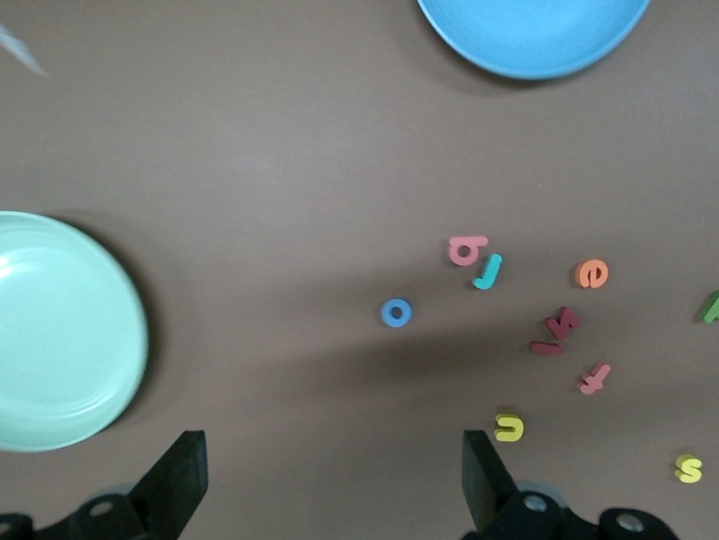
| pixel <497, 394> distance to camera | 39.6 cm. |
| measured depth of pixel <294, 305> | 37.8 cm. |
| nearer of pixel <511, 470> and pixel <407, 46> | Pixel <407, 46>. |
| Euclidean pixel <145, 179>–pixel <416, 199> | 22.6 cm. |
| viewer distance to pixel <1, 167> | 35.4 cm. |
